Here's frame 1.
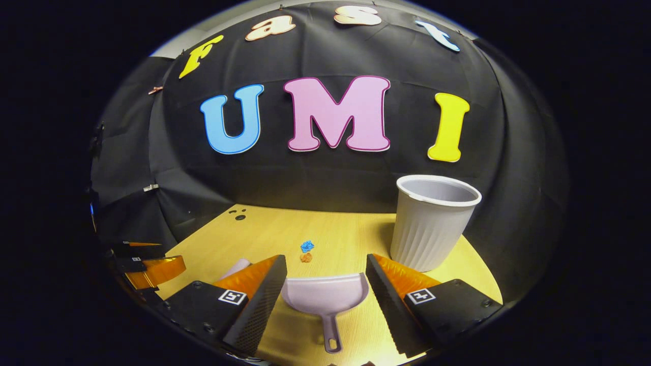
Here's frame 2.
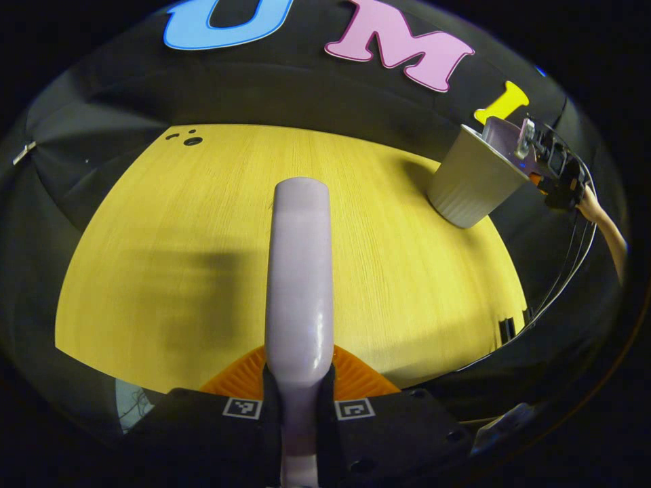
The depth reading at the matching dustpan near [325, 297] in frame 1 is 29.5 cm.
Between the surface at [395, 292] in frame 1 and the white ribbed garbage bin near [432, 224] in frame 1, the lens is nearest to the surface at [395, 292] in frame 1.
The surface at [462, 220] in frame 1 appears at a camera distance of 25.2 cm.
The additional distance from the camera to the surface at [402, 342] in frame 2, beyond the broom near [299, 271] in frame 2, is 18.1 cm.
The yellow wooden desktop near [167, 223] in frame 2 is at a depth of 29.9 cm.
